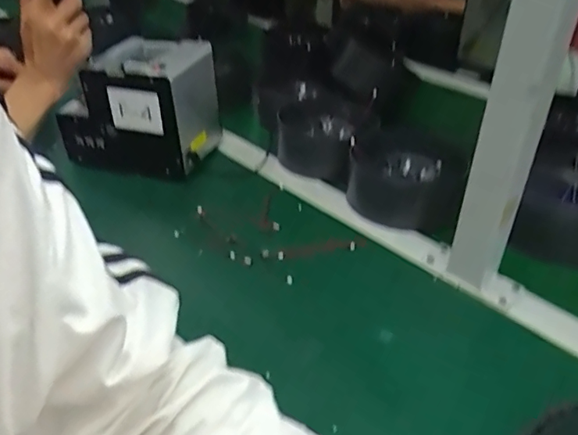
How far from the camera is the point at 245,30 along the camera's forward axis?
1.221 metres

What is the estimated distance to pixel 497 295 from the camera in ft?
1.725

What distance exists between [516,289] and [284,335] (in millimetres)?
238

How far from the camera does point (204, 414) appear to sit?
0.333 m

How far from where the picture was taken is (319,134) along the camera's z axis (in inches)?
29.19

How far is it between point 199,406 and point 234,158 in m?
0.477

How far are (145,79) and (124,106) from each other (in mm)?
52

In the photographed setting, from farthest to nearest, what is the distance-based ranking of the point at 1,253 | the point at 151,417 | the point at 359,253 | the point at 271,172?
the point at 271,172 → the point at 359,253 → the point at 151,417 → the point at 1,253

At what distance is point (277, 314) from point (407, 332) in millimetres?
129

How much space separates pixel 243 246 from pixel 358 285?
138 millimetres

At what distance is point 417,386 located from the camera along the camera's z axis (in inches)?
18.14

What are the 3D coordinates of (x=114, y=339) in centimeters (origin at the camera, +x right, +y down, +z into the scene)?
(-9.8, 6.9, 29.9)

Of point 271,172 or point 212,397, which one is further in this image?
point 271,172

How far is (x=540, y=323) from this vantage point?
0.508 meters

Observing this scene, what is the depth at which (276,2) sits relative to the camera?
1213 millimetres

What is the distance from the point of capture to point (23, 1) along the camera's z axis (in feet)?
2.072

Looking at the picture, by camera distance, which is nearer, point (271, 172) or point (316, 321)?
point (316, 321)

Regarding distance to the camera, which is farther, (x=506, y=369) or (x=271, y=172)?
(x=271, y=172)

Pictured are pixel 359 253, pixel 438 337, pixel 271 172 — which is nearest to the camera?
pixel 438 337

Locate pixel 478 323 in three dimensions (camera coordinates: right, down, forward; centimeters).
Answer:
(17.7, 9.9, 49.5)

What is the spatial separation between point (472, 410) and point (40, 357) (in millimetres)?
337

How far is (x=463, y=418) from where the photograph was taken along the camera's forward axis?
442mm

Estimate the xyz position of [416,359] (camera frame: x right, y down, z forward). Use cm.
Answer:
(11.2, 12.5, 46.7)
